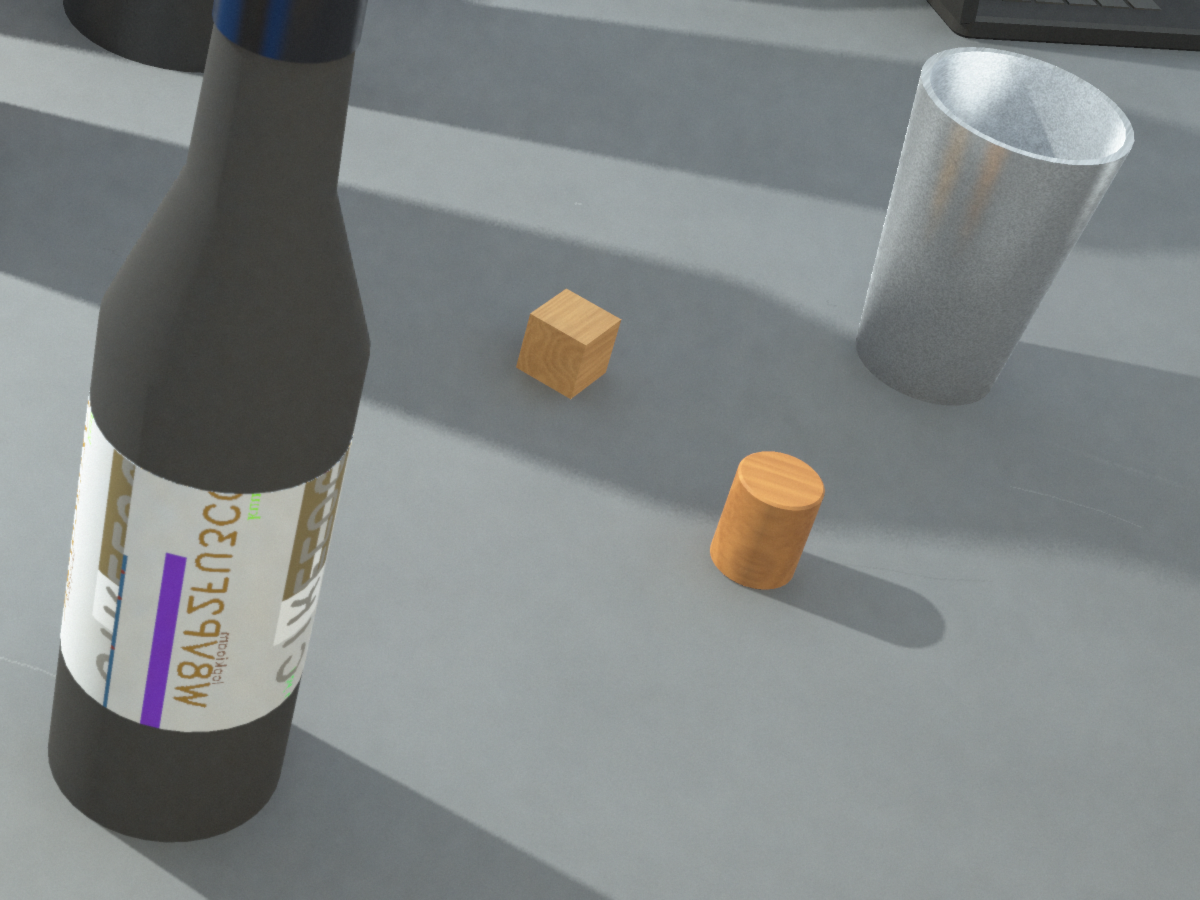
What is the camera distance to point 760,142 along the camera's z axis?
0.903 meters

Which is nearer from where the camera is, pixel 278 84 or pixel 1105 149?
pixel 278 84

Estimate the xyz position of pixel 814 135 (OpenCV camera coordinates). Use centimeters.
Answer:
(9.0, -13.2, 91.9)

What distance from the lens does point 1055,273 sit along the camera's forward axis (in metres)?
0.755

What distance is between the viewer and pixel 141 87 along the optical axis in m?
0.823

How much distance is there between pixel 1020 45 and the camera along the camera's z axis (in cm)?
103.9

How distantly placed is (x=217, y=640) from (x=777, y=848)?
6.88 inches

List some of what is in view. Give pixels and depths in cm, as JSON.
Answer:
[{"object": "cube", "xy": [568, 343], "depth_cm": 72.2}, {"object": "bottle", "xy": [216, 444], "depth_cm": 46.9}]

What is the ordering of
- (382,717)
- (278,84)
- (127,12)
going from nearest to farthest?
1. (278,84)
2. (382,717)
3. (127,12)

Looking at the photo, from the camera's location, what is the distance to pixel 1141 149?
98.2 centimetres

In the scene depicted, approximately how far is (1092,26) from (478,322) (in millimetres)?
435

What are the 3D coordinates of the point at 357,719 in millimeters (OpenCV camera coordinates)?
(-66, 73, 594)

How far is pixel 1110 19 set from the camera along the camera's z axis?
3.469 ft

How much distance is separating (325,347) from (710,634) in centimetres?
22.2

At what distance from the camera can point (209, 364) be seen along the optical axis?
1.509 feet

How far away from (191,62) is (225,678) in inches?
15.22

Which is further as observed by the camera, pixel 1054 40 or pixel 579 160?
pixel 1054 40

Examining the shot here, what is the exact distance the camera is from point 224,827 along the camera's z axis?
0.551 metres
